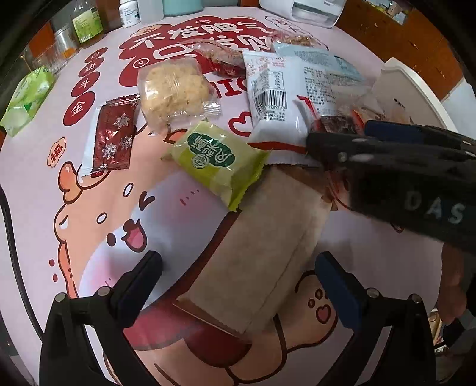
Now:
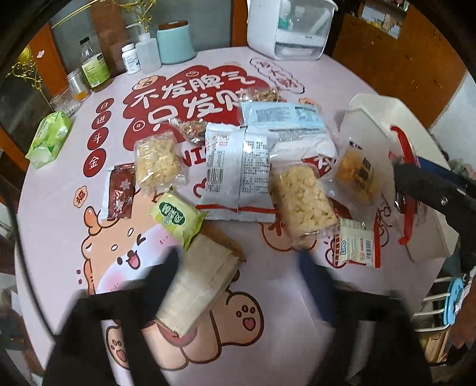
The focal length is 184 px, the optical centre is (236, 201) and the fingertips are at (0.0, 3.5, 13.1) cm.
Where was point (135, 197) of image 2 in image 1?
[136, 137]
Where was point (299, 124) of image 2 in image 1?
[343, 72]
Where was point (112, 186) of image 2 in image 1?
[102, 124]
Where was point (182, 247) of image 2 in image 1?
[228, 205]
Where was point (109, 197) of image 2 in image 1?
[96, 141]
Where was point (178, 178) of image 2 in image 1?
[208, 105]
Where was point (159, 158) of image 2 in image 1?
[177, 81]
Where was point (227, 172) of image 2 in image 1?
[289, 97]
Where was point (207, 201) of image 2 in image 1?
[264, 137]
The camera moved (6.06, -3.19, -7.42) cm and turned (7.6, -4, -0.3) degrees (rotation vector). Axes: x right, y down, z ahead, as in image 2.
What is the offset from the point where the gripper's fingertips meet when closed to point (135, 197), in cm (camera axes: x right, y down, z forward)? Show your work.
Same point in image 1: (136, 137)
Lens distortion: too large to triangulate
Depth ≈ 22.5 cm
Right of the camera ≈ -13.9 cm
Down from the camera ≈ -0.6 cm
From the fingertips = (right, down, depth) - fingertips = (-13.9, -0.6, 22.5) - (0.0, 3.5, 13.1) = (-13.9, -4.1, 9.4) cm
Between the fingers? no
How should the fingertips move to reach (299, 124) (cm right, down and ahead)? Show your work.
Same point in image 1: (343, 72)
Lens distortion: too large to triangulate
Depth ≈ 25.8 cm
Right of the camera ≈ 9.9 cm
Down from the camera ≈ -12.1 cm
From the fingertips = (right, down, depth) - fingertips = (9.9, -12.1, 25.8) - (0.0, 3.5, 13.1) = (9.9, -15.6, 12.7) cm
Between the fingers? no
